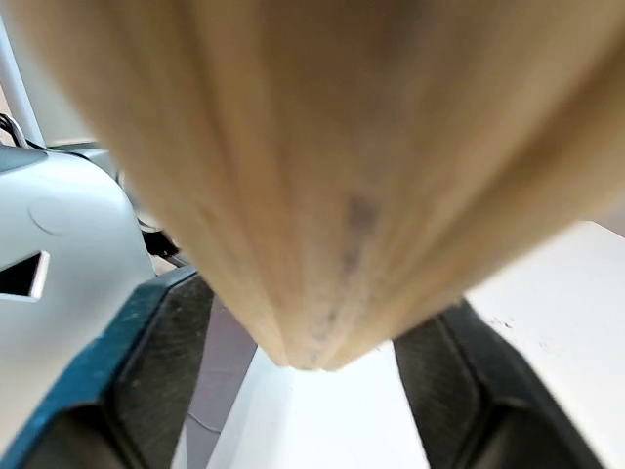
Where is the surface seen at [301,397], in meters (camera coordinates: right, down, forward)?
(-0.008, 0.183, 0.374)

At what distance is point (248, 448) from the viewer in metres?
0.323

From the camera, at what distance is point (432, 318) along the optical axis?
65 millimetres

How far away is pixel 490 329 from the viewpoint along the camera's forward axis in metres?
0.062

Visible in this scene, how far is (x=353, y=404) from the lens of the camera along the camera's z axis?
359 millimetres

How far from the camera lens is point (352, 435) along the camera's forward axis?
0.326 metres

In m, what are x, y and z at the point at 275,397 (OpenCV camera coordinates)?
(-0.040, 0.185, 0.377)

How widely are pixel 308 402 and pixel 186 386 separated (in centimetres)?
32.9

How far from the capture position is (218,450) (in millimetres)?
323

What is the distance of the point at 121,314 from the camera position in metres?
0.067

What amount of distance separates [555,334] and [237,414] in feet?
1.490

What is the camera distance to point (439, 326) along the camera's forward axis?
6.3cm

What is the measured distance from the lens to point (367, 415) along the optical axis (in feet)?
1.130

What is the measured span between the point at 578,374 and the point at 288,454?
366 millimetres

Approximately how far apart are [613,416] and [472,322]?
422mm

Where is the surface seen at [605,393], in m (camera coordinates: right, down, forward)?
(0.348, 0.165, 0.339)

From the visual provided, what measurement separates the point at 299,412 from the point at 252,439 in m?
0.059
